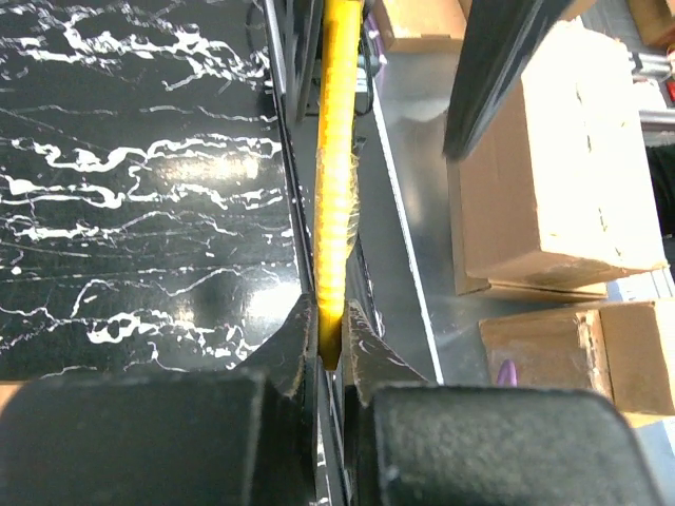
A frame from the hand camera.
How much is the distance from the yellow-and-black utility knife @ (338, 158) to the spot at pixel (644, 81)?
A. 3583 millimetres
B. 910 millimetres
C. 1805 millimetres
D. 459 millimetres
B. 910 millimetres
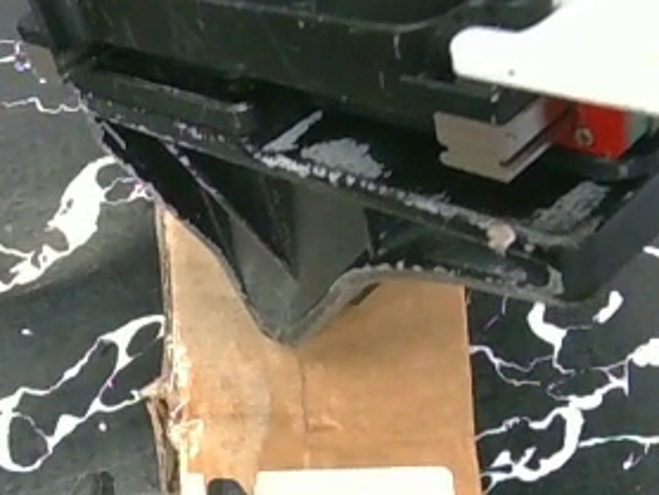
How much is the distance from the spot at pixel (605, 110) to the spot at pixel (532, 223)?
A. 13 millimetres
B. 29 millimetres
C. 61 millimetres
A. 13 millimetres
